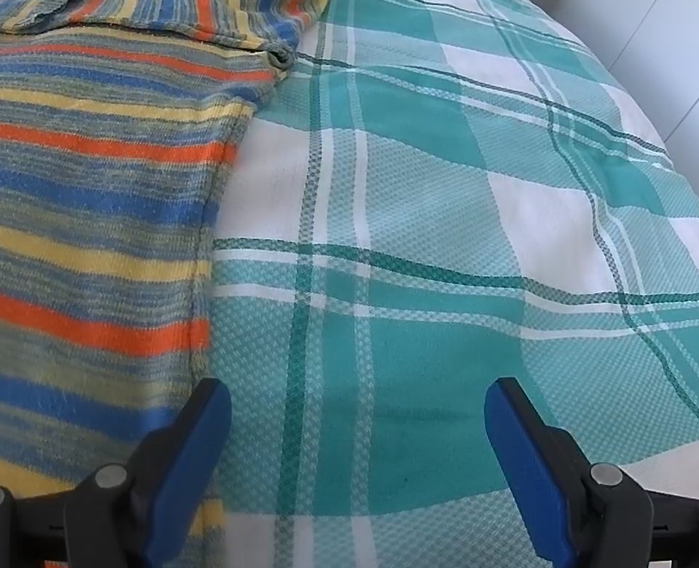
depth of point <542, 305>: 18.6 cm
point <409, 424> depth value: 13.7 cm
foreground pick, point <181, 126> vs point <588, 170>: Point <181, 126>
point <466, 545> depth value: 11.0 cm
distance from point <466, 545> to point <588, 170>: 25.5 cm
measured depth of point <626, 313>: 19.7 cm
